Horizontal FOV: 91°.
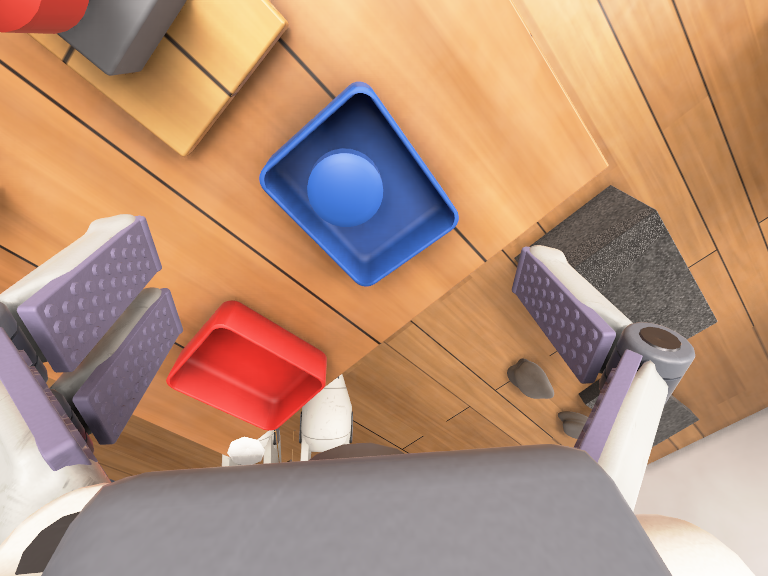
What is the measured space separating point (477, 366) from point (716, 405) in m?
1.218

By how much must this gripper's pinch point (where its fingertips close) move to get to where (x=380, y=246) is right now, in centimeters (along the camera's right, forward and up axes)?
(1.0, 15.8, 2.6)

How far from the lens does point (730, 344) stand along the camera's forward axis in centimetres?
153.0

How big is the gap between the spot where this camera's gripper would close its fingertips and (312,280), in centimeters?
17.9

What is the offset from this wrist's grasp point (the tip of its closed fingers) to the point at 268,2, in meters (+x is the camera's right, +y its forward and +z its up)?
(-0.048, 0.065, 0.143)

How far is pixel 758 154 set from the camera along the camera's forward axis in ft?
3.609

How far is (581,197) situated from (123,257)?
124.7 centimetres

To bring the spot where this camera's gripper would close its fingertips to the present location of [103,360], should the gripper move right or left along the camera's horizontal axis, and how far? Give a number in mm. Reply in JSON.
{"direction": "left", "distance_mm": 61}

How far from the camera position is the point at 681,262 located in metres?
1.042

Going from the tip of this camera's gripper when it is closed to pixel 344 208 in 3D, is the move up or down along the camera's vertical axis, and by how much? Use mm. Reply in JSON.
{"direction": "up", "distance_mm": 41}

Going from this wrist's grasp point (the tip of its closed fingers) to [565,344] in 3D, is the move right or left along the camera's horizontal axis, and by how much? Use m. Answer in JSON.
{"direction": "right", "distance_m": 0.065}

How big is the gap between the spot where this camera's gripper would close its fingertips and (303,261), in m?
0.172

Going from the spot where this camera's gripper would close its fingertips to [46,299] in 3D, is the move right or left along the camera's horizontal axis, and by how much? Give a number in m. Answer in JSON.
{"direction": "left", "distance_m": 0.057}

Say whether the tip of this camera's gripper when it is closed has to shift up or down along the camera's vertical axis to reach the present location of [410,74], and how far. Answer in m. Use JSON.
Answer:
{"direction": "up", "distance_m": 0.125}

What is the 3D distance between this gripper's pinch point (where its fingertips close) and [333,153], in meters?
0.106

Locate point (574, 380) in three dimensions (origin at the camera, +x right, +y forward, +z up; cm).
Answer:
(79.1, 157.4, -38.4)

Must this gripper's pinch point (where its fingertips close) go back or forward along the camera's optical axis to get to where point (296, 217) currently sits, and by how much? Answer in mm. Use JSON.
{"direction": "forward", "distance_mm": 107}

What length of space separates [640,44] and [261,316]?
113.0 cm

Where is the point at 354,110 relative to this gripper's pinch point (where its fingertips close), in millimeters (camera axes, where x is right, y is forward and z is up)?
(-6, 105, 106)

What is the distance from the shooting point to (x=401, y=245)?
0.911 feet
